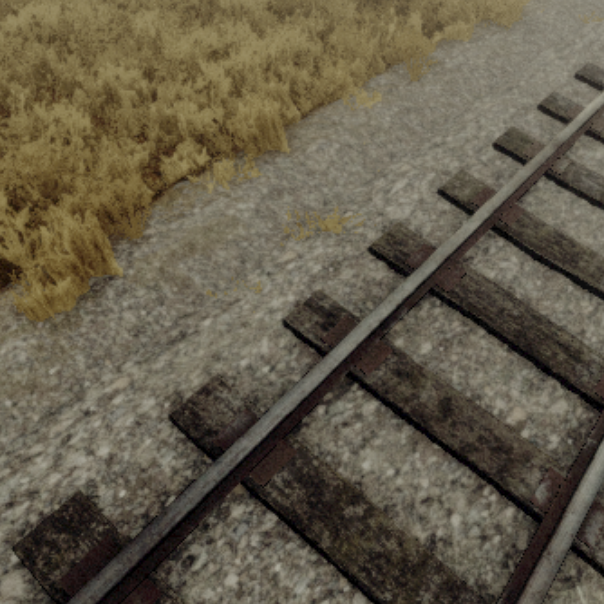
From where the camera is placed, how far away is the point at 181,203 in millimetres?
4829

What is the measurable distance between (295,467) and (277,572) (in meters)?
0.54

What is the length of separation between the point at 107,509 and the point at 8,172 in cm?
304

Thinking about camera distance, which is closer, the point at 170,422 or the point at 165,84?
the point at 170,422

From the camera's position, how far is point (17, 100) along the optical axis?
5612 millimetres

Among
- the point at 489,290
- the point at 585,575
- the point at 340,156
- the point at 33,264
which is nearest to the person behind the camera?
the point at 585,575

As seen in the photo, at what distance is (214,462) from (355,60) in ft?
18.3

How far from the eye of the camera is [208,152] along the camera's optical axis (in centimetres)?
596

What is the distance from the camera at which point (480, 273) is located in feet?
14.4

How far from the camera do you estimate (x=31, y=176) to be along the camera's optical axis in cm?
467

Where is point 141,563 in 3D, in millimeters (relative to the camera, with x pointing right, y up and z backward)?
(-742, -1211, -2640)

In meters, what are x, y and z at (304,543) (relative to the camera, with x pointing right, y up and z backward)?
(0.01, -1.26, -2.99)

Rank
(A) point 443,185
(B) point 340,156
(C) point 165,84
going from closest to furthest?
(A) point 443,185, (B) point 340,156, (C) point 165,84

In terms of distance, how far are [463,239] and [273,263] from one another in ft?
4.68

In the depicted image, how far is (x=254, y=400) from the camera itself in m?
3.47

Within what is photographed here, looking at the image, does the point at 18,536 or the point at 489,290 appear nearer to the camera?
the point at 18,536

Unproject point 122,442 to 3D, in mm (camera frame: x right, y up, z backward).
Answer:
(-1002, -781, -3182)

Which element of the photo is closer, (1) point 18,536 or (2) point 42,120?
(1) point 18,536

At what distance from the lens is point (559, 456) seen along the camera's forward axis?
3575 millimetres

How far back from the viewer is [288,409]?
321 cm

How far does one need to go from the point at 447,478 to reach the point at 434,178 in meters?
2.80

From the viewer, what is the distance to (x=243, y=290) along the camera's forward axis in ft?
13.4

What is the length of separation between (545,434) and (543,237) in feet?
5.96
